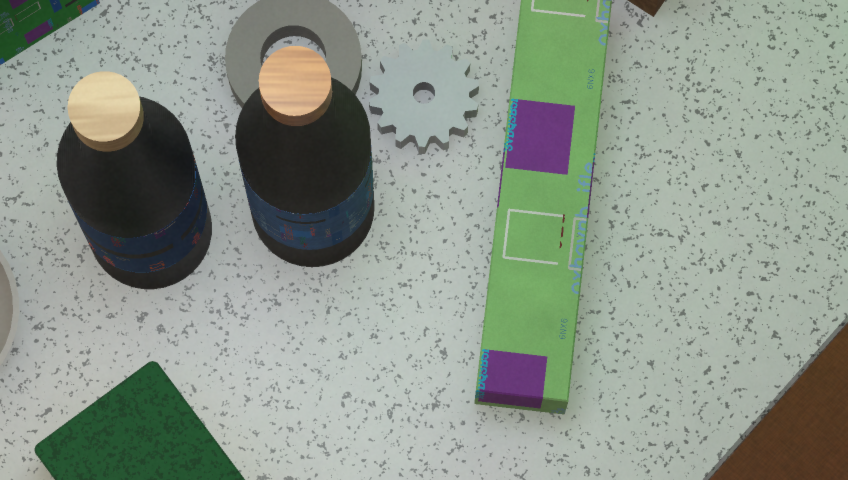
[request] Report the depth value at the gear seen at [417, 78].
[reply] 1.52 m
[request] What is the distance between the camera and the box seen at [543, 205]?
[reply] 1.48 m
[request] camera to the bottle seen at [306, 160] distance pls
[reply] 1.35 m
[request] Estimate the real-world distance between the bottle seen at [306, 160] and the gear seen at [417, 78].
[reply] 0.18 m
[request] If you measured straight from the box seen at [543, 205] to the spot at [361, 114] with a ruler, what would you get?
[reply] 0.14 m
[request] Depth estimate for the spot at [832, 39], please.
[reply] 1.54 m
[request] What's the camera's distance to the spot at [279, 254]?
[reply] 1.50 m
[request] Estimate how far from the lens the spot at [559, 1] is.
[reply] 1.50 m
